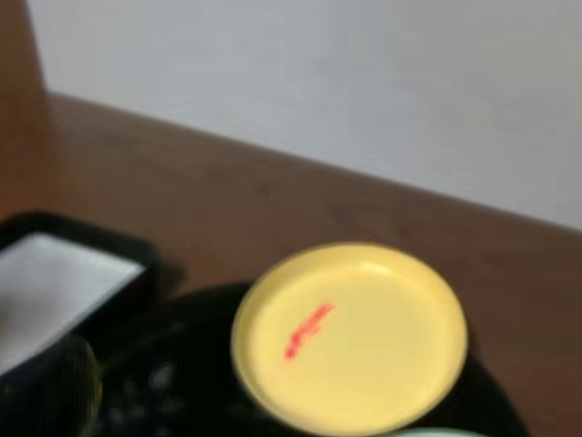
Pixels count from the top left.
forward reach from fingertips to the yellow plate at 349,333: 0.269 m.
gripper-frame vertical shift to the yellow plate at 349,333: Down: 0.225 m.
